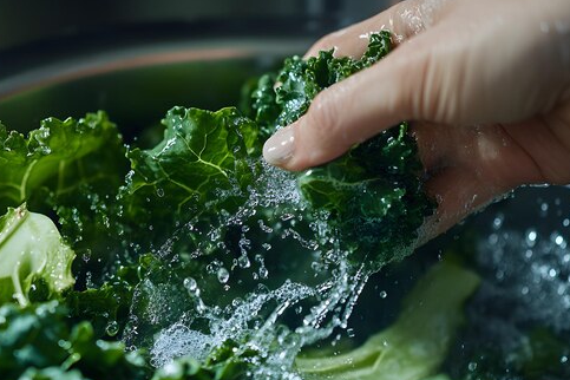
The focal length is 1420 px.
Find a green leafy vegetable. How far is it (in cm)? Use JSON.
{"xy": [362, 170], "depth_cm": 50.5}
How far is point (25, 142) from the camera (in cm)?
53.0
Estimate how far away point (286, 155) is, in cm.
50.1
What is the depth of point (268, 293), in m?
0.56
